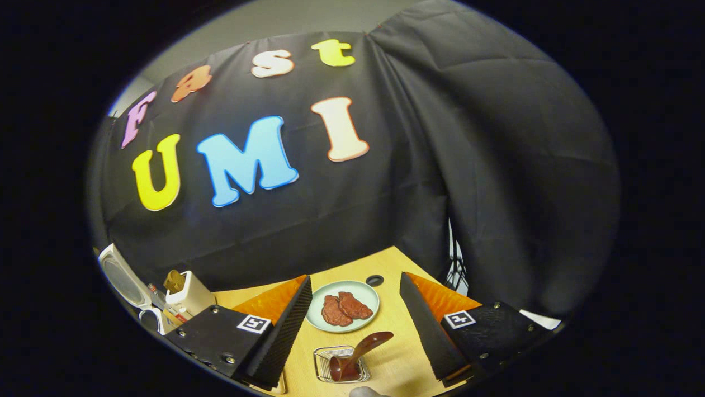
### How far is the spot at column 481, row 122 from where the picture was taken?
~44.9 centimeters

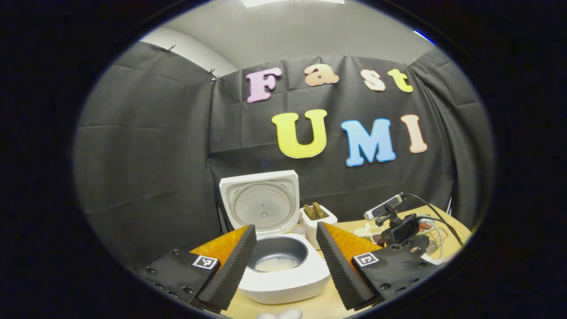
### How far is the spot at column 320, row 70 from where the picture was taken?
~84.5 centimeters

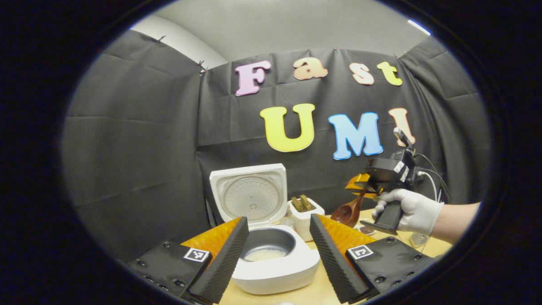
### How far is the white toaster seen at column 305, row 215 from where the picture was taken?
~52.2 centimeters

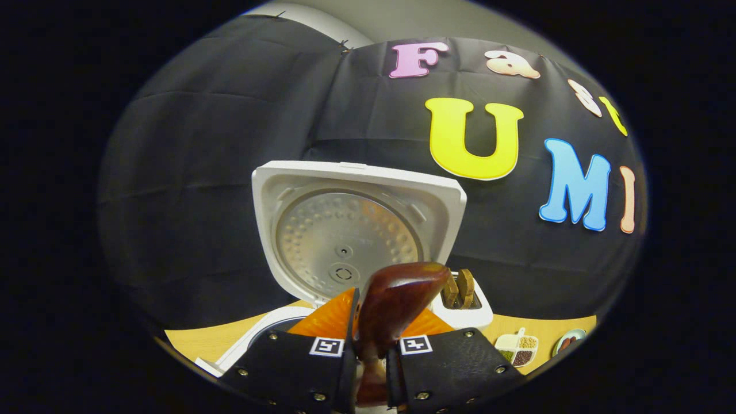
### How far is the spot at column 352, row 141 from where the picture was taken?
~68.0 centimeters

